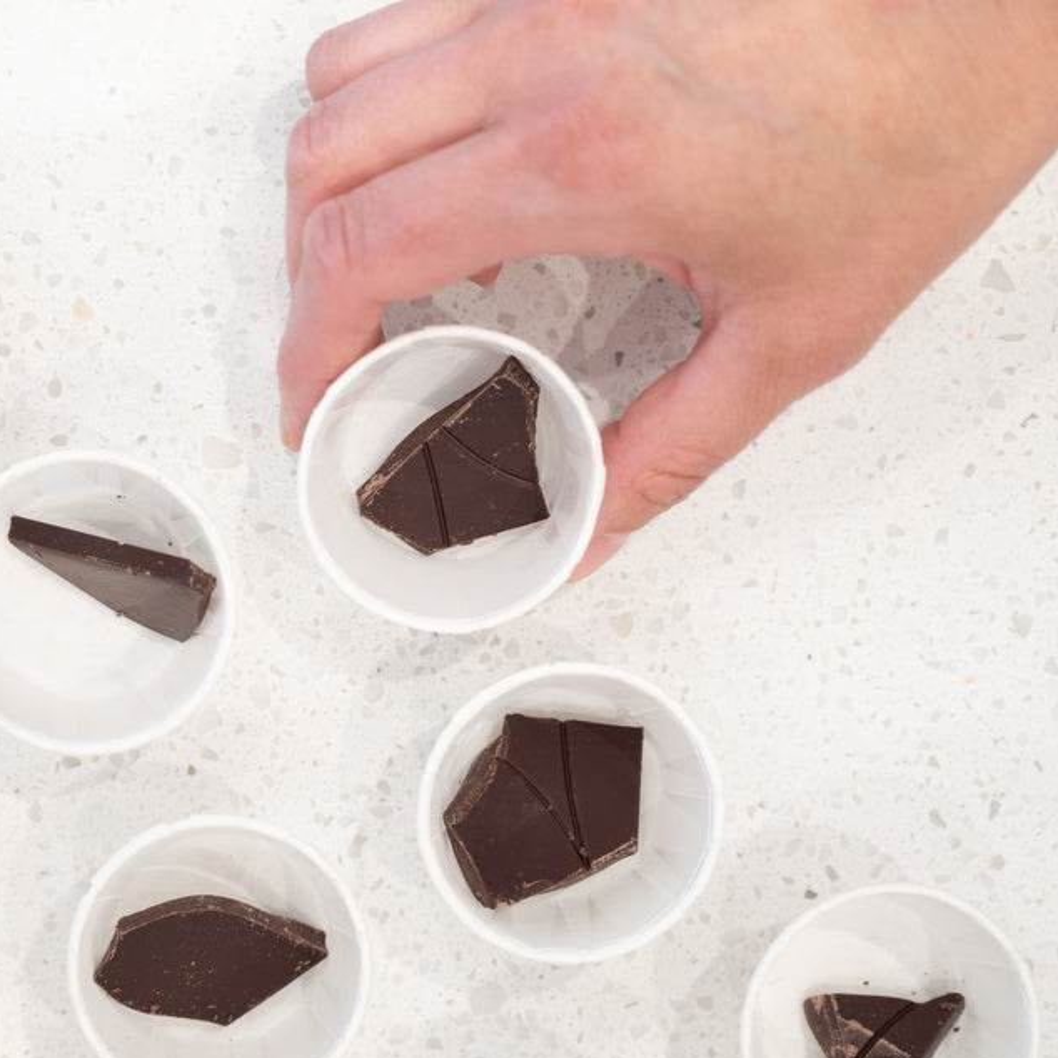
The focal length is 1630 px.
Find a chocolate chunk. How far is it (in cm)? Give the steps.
Location: (206, 957)
Edge pixels: (94, 972), (327, 948)
Size in pixels = sqrt((327 - 94)**2 + (972 - 948)**2) = 234 px
Actual size ~ 4.6 cm
Depth = focal length * actual size / size in pixels = 1630 * 4.6 / 234 = 32.0 cm
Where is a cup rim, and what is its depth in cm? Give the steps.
Location: (548, 384)
Edge pixels: (394, 623), (503, 331)
Size in pixels = sqrt((503 - 394)**2 + (623 - 331)**2) = 312 px
Actual size ~ 5.8 cm
Depth = focal length * actual size / size in pixels = 1630 * 5.8 / 312 = 30.3 cm
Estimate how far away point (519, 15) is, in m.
0.286
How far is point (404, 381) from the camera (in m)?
0.328
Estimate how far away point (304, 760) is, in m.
0.335
